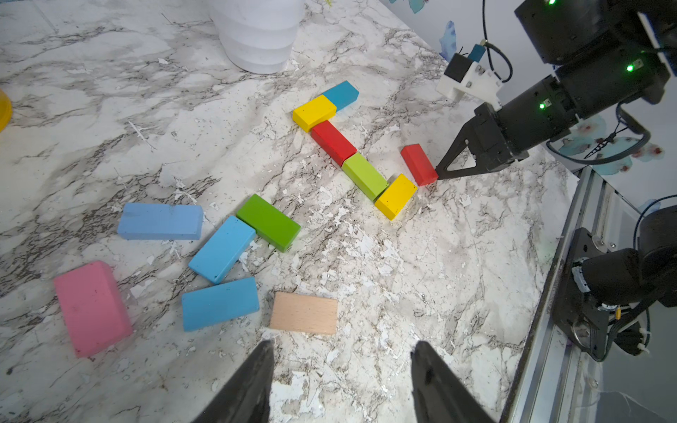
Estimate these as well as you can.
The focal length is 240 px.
Query: Looking at the image, is the bottom yellow block at (398,192) situated on the gripper's left or right?
(A) left
(B) right
Result: B
Query: How far must the end effector move forward until its tips are level with the red block at (325,134)?
(A) 3.9 in
(B) 6.4 in
(C) 10.6 in
Result: C
Query: Is the red block at (325,134) positioned to the left or right of the gripper in this frame?
(A) right
(B) left
Result: B
Query: depth from camera for the bottom yellow block at (398,192)
(A) 7.5 in
(B) 12.3 in
Result: B
Query: Straight-line distance, gripper fingertips to the blue block at (146,221)?
(A) 15.0 in
(B) 4.7 in
(C) 8.4 in
Result: C
